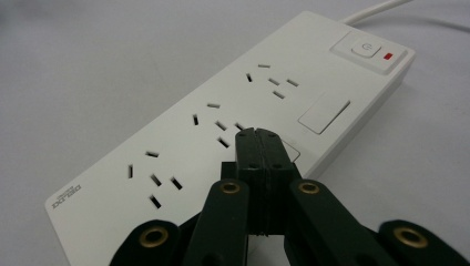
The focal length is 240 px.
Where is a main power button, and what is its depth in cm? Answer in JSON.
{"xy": [366, 47], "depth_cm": 14.9}
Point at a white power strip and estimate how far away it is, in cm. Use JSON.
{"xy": [306, 87], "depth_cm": 13.9}
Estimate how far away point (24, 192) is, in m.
0.15
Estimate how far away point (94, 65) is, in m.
0.22
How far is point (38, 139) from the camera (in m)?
0.17
